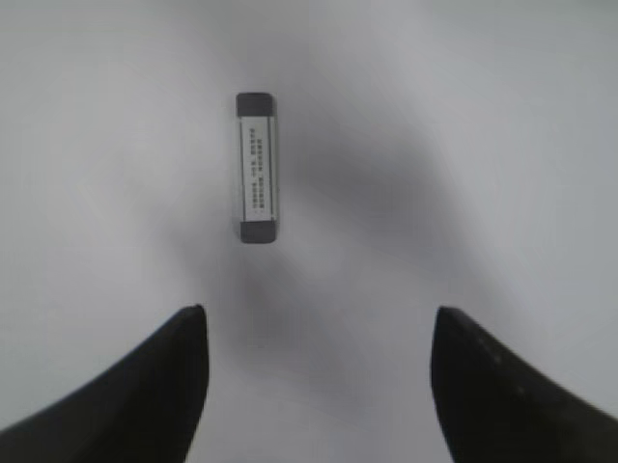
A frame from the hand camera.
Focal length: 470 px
### width of the eraser at (257, 169)? Report lengths in mm. A rough figure will do. Number only.
16

### How much distance separates the camera from the eraser at (257, 169)? Report lengths in mm. A rough figure will do. Number only.
199

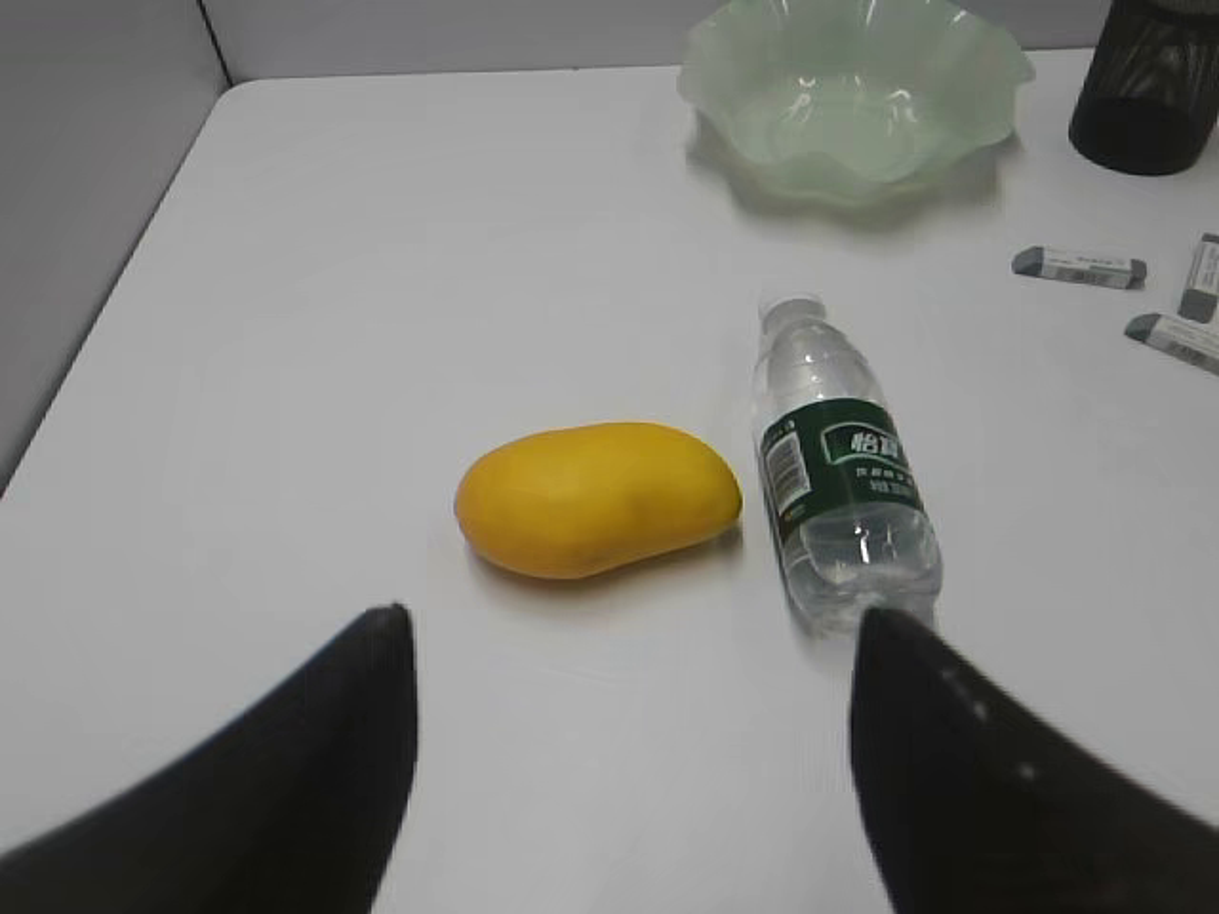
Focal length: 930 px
### width of the yellow mango at (593, 497)? Report lengths in mm. A rough figure will do. Number only.
62

### How much distance separates the camera from the yellow mango at (593, 497)? Report lengths in mm. A rough figure will do. Number only.
370

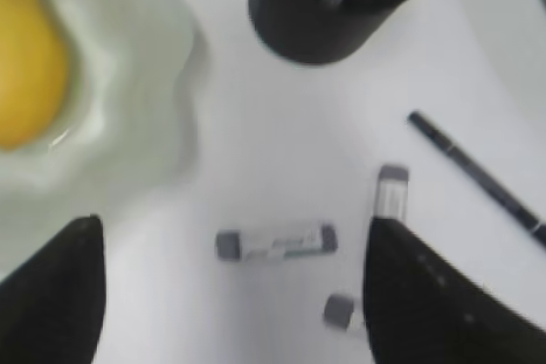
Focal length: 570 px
### width of the small grey-and-white rectangular eraser at (276, 244)? Report lengths in mm. A rough figure will do. Number only.
18

### How much distance separates the camera from the small grey-and-white rectangular eraser at (276, 244)? Report lengths in mm. A rough figure will do. Number only.
318

